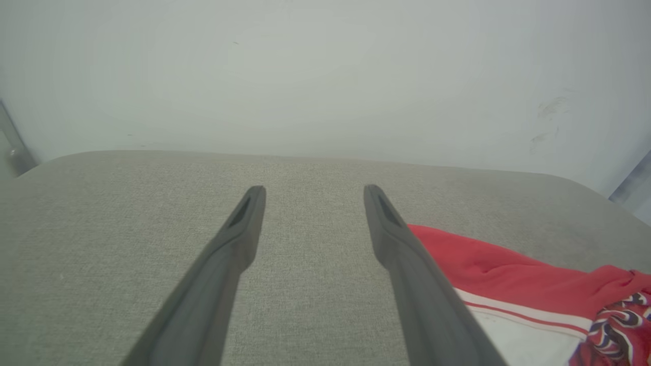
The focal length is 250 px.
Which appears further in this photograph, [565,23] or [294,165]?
[565,23]

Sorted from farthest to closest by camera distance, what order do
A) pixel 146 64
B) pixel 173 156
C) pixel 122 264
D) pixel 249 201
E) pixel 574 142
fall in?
1. pixel 574 142
2. pixel 146 64
3. pixel 173 156
4. pixel 122 264
5. pixel 249 201

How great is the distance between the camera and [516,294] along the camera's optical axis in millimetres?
225

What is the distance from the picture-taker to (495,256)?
0.243 meters

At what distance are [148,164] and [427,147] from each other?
0.655 meters

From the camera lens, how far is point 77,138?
59.8 cm

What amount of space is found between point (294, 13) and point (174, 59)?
27.6cm

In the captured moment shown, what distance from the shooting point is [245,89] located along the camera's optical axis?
57.3cm

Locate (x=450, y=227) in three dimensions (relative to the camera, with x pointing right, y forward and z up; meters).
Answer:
(0.169, 0.329, -0.071)

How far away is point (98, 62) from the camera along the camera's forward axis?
1.689 feet

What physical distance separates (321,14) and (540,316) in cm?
58.1

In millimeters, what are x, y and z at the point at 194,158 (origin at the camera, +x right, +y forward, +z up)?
(-221, 424, 29)

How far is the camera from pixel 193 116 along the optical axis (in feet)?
1.957

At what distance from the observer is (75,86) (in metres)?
0.535

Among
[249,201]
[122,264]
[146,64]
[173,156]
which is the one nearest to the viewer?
[249,201]

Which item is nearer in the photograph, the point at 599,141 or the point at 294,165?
the point at 294,165

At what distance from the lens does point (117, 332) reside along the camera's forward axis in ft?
0.606

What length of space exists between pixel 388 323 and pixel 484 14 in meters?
0.660

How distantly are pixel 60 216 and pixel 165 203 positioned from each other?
0.113 m

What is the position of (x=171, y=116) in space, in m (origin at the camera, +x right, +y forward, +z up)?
(-0.364, 0.592, 0.140)

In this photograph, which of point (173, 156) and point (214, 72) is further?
point (214, 72)

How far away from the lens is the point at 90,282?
8.42 inches

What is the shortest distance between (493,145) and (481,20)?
0.347m
